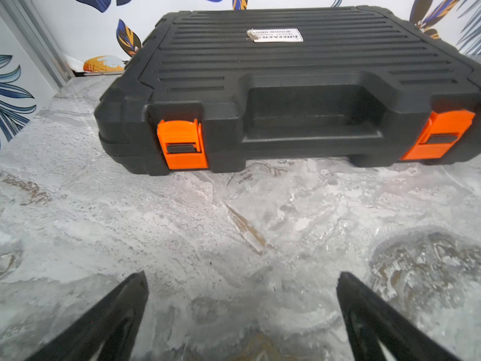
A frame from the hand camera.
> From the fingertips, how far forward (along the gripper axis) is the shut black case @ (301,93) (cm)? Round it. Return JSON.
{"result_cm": 14}
